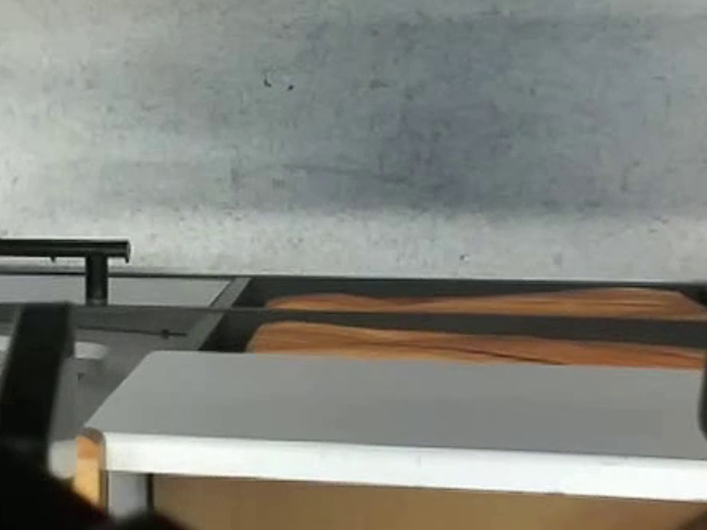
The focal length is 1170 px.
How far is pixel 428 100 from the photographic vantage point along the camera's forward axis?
921 millimetres

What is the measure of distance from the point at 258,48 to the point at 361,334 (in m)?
0.34

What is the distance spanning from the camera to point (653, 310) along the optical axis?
776 mm

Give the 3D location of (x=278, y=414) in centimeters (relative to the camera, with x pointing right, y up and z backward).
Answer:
(-2.8, -5.5, -43.1)

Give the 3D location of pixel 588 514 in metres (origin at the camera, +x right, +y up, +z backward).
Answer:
(0.086, -0.093, -0.455)

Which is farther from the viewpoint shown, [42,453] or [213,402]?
[213,402]

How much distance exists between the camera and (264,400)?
1.487 ft

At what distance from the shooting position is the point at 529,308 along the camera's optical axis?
0.75 meters

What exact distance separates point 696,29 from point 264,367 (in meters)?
0.55

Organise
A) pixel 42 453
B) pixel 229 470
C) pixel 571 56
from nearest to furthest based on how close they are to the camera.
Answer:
1. pixel 42 453
2. pixel 229 470
3. pixel 571 56

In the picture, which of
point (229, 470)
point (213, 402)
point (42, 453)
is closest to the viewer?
point (42, 453)

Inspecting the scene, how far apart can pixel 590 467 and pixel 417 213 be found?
0.55 m

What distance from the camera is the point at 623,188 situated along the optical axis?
3.042 ft

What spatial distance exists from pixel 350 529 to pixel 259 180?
0.50 metres

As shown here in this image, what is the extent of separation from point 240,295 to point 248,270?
0.13 m

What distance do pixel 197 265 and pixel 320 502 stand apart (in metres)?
0.50

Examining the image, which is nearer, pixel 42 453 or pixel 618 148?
pixel 42 453

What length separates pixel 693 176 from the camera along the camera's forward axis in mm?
925

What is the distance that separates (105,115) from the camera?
0.92 meters

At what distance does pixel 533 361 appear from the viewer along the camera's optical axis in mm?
604

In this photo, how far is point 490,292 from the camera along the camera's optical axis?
0.88 meters

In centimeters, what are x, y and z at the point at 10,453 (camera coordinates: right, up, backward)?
(-3.4, -1.9, -11.3)

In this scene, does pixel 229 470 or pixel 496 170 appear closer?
pixel 229 470
